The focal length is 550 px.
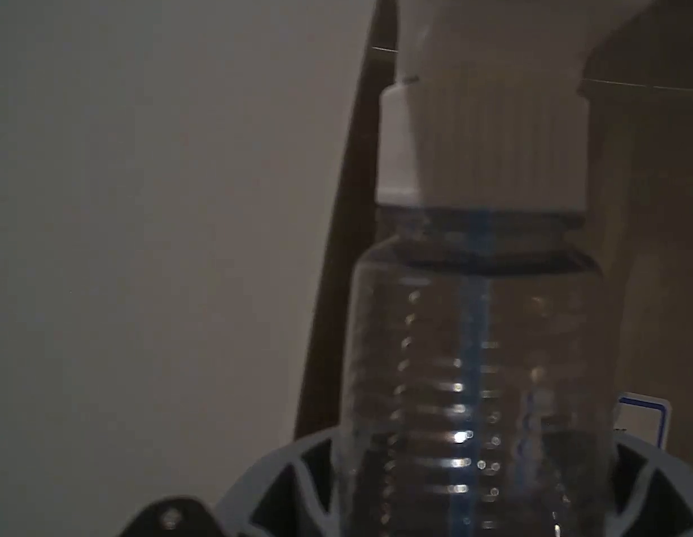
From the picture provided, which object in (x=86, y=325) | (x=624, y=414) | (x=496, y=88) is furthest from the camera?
(x=86, y=325)

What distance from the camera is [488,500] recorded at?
0.077 m

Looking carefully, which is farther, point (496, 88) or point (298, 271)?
point (298, 271)

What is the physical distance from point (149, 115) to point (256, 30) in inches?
2.88

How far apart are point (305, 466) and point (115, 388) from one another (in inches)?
8.26

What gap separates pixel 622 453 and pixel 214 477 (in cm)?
23.5

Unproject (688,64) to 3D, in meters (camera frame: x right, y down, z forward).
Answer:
(0.188, -0.118, 0.270)

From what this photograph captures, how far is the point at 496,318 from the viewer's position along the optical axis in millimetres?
78

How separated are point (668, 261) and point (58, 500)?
1.093 feet

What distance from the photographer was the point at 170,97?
0.300 m

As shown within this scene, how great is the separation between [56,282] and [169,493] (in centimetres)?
11.8

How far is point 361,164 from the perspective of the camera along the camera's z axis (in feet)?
0.995

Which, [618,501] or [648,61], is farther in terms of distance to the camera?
[648,61]

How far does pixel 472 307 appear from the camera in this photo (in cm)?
7.7

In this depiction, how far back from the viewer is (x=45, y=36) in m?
0.296

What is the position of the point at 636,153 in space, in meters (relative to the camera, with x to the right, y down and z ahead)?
(0.149, -0.061, 0.261)

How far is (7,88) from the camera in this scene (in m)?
0.293

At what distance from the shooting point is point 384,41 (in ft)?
1.022

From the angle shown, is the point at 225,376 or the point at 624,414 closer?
the point at 624,414

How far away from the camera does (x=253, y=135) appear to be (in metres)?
0.301

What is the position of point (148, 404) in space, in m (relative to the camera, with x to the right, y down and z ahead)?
(-0.099, 0.067, 0.285)

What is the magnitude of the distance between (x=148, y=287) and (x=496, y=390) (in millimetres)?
245

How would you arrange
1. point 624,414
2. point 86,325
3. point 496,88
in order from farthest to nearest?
point 86,325, point 624,414, point 496,88
